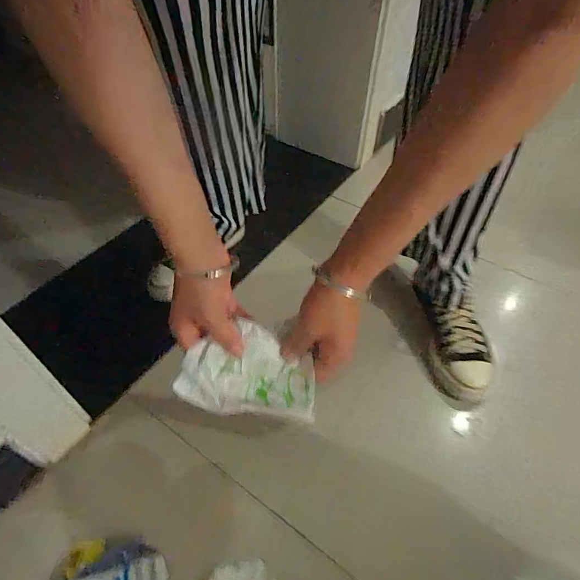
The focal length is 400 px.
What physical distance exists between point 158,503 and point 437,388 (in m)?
0.436

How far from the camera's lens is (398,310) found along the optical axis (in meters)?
0.683

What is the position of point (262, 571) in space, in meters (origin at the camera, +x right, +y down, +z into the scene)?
(-0.033, 0.327, 0.454)

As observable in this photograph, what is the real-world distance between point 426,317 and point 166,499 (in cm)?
47.3

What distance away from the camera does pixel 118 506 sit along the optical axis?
51.1 centimetres

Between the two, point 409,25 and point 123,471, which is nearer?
point 123,471

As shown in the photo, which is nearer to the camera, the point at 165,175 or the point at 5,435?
the point at 165,175

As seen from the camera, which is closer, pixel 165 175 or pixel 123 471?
pixel 165 175

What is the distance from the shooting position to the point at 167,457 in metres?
0.545

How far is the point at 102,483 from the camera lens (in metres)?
0.526

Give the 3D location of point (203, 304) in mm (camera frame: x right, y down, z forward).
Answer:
(-81, 14, 370)

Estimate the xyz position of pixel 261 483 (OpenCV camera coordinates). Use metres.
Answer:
(-0.039, 0.266, 0.538)

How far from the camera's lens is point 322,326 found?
360 millimetres

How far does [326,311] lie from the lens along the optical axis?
0.357 meters

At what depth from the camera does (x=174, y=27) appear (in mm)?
438

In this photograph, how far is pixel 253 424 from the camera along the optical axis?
588mm

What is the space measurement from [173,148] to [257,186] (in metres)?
0.444

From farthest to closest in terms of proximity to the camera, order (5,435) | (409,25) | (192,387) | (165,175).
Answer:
(409,25)
(5,435)
(192,387)
(165,175)

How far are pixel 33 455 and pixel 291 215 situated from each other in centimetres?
62.7

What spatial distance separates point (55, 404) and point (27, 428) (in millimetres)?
38

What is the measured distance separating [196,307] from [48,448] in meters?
0.322

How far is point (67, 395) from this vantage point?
1.663ft

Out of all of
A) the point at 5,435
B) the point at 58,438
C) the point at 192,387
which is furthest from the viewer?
the point at 58,438
